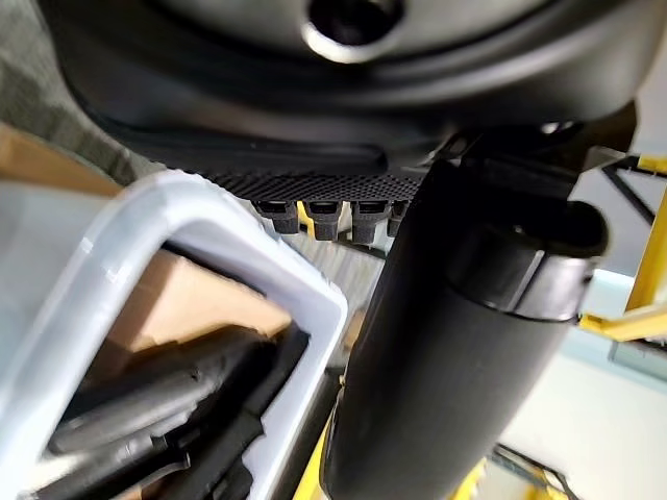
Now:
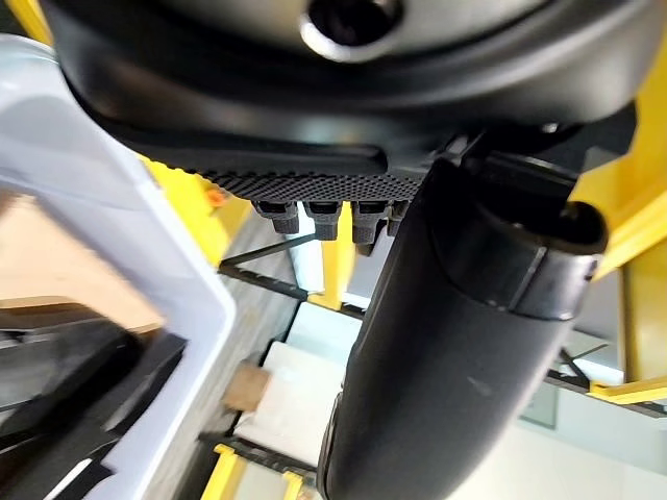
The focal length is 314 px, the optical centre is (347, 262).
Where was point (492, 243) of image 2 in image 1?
on the gripper
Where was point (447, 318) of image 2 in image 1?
on the gripper
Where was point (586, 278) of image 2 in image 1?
on the gripper
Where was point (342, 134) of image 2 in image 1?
moved
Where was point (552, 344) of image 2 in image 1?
on the gripper
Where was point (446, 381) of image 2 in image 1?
on the gripper
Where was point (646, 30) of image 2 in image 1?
on the gripper
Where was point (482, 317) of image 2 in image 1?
on the gripper
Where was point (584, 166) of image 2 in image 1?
on the gripper
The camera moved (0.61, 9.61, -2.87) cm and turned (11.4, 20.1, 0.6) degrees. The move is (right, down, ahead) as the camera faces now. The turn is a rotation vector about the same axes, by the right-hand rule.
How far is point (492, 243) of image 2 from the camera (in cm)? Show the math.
Match in image 1: it moves with the camera, so can't triangulate
Depth by eye ≈ 5.3 cm
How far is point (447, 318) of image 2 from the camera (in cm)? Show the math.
Match in image 1: it moves with the camera, so can't triangulate
Depth by eye ≈ 6.0 cm
